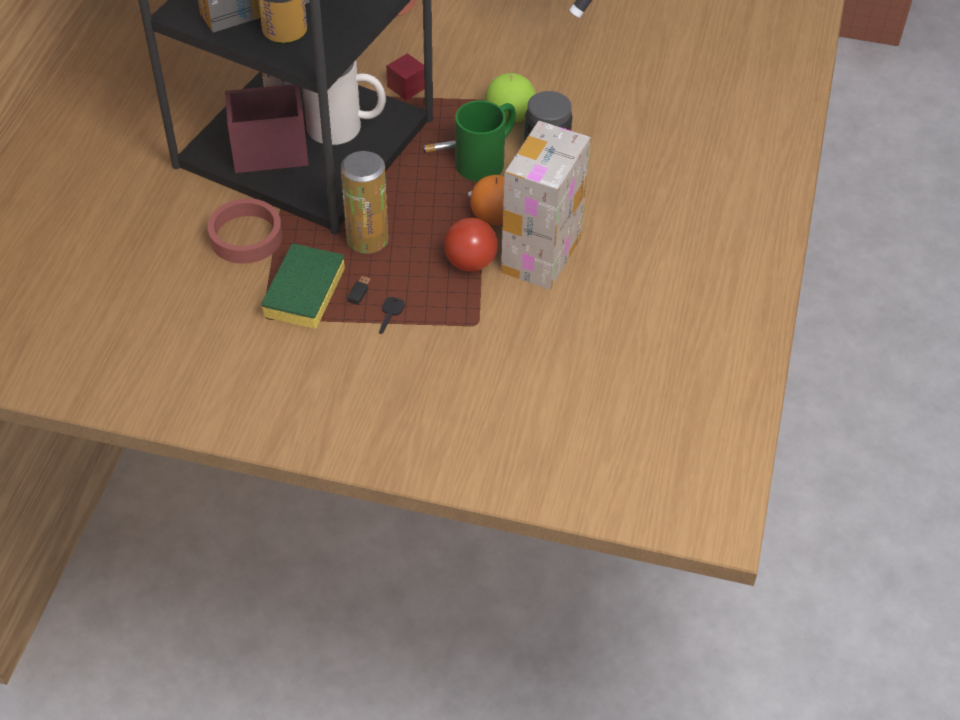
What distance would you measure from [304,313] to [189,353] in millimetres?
145

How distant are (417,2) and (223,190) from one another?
0.47 m

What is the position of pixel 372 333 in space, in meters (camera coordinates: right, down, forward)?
(-0.130, -0.032, 1.769)

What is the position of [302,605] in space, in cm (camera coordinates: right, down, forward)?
(-29.3, 40.5, 241.0)

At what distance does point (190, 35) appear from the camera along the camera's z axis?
5.712ft

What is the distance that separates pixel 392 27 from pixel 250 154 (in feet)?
1.21

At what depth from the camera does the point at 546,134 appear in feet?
5.71

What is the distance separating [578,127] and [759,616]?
2.967ft

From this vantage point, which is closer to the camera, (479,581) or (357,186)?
(357,186)

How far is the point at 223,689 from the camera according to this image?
2.31 m

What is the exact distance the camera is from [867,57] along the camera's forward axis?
332.0 cm

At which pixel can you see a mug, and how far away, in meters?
(481, 138), 1.877 meters

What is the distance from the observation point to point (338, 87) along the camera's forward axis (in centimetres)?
188.2

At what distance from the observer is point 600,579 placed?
2.45 m

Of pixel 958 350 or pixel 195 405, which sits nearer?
pixel 195 405

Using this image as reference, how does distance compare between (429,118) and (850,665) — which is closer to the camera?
(429,118)

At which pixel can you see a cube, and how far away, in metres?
[405, 76], 2.008 metres

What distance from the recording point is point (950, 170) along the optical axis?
10.133 ft

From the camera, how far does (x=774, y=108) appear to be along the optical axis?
2.04m
